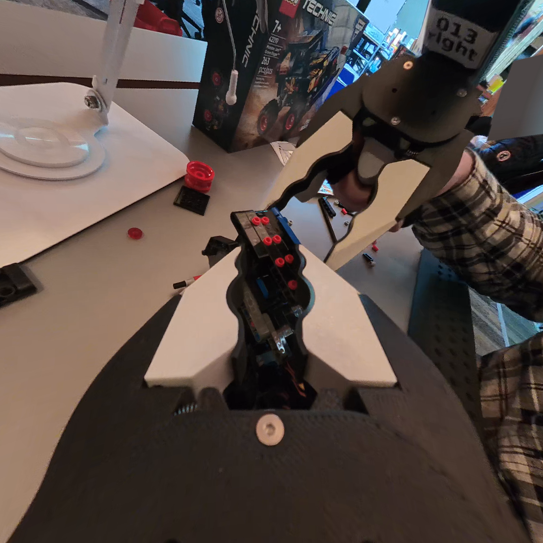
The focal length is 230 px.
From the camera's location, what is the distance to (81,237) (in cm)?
18.3

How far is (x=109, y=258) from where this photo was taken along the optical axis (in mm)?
183

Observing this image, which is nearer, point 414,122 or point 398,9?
point 414,122

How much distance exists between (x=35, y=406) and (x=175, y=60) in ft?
1.80

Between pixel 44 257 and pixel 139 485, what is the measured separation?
0.19 meters

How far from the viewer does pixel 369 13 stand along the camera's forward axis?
12.559 ft

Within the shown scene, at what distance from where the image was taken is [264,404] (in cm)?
13.0

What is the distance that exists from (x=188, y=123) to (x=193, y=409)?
15.02 inches

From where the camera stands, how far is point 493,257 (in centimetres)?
26.8

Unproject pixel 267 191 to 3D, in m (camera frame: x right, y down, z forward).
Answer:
(-0.005, -0.116, 0.330)

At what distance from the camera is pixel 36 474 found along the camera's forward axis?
11.3 cm

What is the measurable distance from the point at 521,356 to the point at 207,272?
0.37 metres

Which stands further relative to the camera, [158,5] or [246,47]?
[158,5]

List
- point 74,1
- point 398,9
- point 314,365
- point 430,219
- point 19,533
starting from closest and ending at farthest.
1. point 19,533
2. point 314,365
3. point 430,219
4. point 74,1
5. point 398,9

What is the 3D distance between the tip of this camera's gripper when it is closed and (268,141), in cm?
32.4

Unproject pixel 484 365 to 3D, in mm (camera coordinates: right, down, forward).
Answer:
(284, 125, 303)

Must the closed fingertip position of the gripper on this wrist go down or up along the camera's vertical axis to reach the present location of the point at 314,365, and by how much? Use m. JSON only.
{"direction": "down", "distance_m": 0.044}

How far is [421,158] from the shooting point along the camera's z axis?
0.15 m

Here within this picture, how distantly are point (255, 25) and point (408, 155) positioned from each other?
22.0cm

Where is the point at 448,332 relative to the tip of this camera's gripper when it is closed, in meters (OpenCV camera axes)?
(0.236, 0.096, 0.152)

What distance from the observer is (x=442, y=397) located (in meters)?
0.06

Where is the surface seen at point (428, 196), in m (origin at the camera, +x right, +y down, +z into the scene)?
(0.101, -0.048, 0.147)

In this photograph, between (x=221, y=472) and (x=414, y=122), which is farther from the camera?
(x=414, y=122)

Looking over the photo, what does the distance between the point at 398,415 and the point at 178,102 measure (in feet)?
1.47

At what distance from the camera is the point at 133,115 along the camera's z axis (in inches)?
11.31

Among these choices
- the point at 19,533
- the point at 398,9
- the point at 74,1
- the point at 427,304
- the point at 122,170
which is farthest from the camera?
the point at 398,9

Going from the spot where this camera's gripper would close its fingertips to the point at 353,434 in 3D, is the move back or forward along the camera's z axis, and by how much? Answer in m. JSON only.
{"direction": "back", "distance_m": 0.103}
